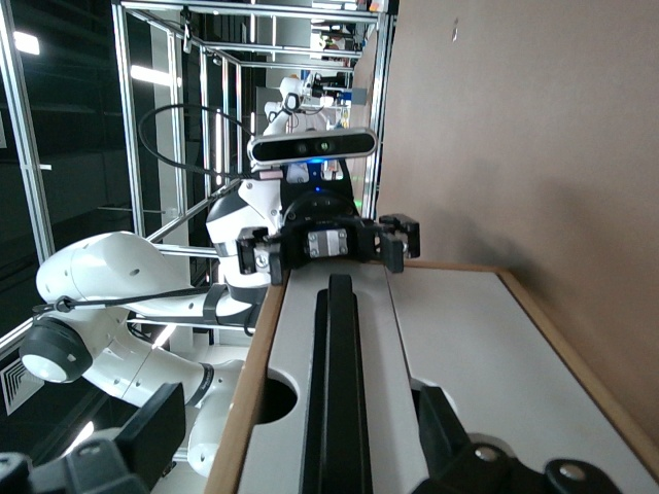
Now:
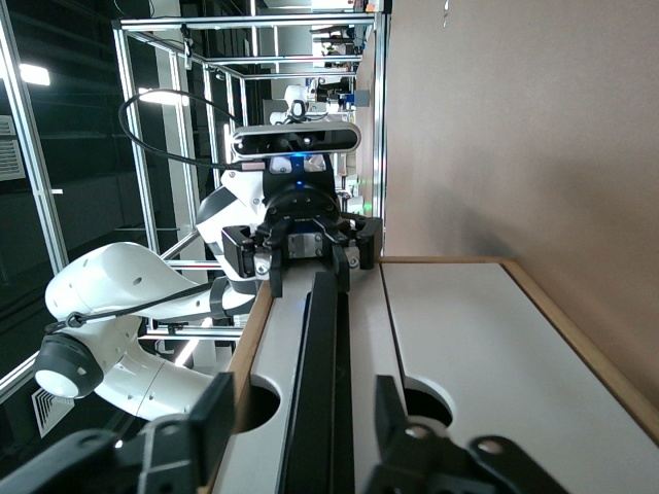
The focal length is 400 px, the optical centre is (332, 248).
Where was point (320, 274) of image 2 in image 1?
[335, 275]
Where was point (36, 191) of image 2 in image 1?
[24, 165]
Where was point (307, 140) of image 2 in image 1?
[324, 145]
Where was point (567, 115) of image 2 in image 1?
[569, 142]
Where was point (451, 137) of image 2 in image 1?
[453, 147]
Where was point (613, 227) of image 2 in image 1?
[604, 248]
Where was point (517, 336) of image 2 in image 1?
[512, 339]
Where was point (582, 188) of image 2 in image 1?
[578, 210]
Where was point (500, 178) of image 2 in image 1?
[500, 192]
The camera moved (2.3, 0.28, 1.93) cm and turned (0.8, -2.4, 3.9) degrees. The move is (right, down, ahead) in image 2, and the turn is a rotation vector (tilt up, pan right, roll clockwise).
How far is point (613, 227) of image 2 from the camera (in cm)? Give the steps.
Match in image 1: (604, 248)
Lens distortion: small
Without the rotation = (604, 248) rotated by (-0.8, 2.4, -3.9) degrees = (629, 234)
Parallax in x = 629 − 613 = 16 px
Pixels from centre = 629 − 332 = 297 px
Depth = (focal length × move right − pixels from centre × move ahead) ÷ parallax = (400 × 2.3 − 297 × 1.93) ÷ 16 = (920 − 573.21) ÷ 16 = 346.79 ÷ 16 = 21.7 cm
